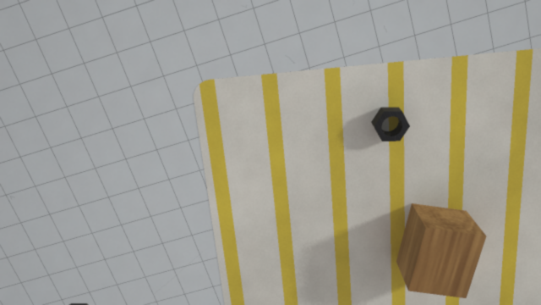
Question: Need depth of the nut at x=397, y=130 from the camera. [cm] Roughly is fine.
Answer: 26

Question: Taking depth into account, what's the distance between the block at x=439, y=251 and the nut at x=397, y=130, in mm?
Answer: 65

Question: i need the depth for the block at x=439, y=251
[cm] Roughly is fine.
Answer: 26

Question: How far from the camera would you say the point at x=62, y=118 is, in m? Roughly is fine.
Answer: 0.27

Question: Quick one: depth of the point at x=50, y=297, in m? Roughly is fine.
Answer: 0.31

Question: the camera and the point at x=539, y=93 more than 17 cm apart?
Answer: Yes

